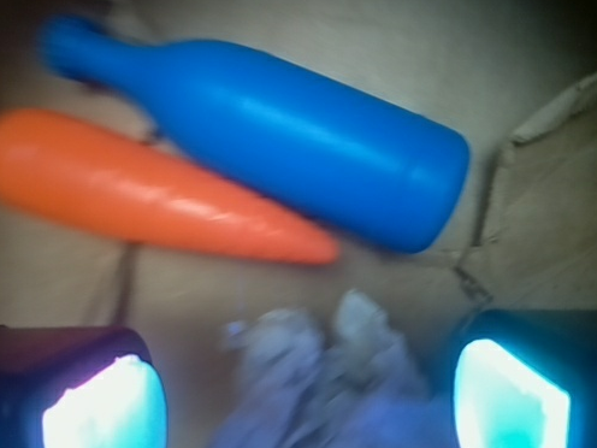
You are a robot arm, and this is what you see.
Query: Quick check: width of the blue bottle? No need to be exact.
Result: Somewhere near 3 cm.
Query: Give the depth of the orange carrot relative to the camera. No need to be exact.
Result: It's about 9 cm away.
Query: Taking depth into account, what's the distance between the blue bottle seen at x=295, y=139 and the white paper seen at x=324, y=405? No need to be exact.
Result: About 6 cm apart.
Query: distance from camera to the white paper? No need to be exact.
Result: I'd estimate 8 cm.
